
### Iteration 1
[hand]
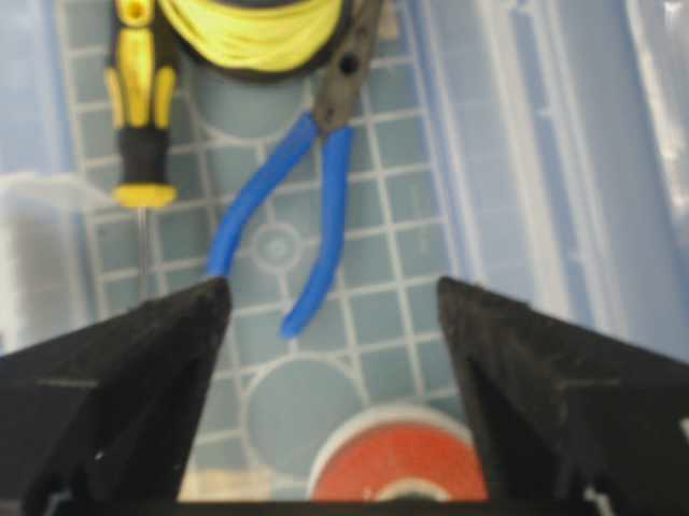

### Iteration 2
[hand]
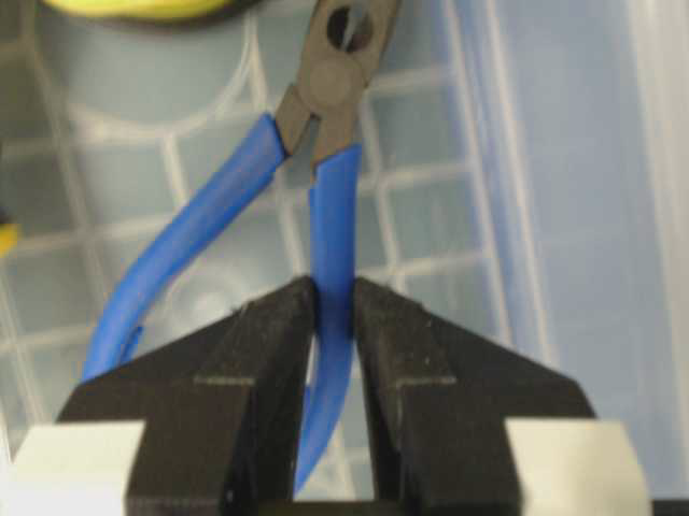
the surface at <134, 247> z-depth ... 7.5 in
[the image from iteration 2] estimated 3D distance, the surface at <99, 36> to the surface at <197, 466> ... 5.6 in
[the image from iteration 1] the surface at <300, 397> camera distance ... 12.1 in
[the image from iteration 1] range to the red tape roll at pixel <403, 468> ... 11.2 in
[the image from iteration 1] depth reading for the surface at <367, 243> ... 12.3 in
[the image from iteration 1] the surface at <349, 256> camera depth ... 12.3 in
